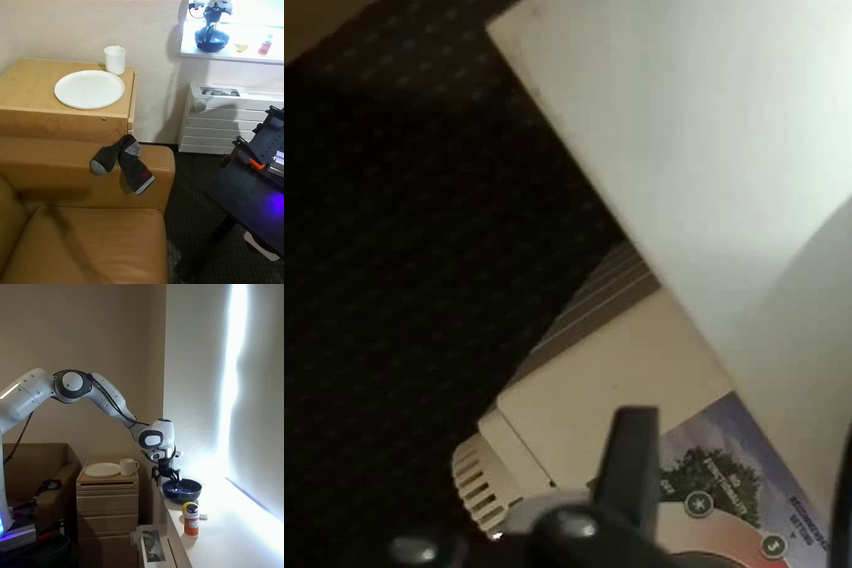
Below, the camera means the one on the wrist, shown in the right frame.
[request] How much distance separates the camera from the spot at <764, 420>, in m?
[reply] 0.189 meters
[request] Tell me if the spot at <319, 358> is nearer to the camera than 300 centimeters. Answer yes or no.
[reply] yes
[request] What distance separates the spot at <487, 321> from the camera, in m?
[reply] 1.038 meters
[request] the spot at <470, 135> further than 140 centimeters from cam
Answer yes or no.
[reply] no
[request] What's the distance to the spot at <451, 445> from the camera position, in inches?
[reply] 42.3 inches
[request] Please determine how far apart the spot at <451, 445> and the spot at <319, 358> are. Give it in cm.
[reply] 17.1 centimeters
